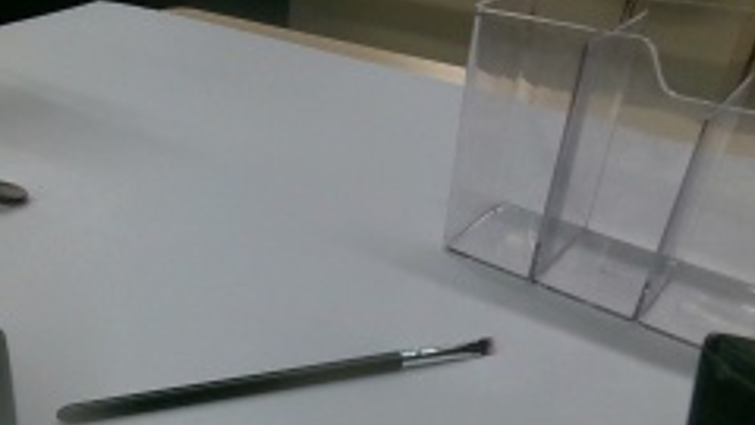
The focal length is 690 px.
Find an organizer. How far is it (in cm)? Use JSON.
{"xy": [677, 127], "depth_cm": 21.3}
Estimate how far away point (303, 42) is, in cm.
62.9
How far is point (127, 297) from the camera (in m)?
0.272
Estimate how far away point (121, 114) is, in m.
0.432
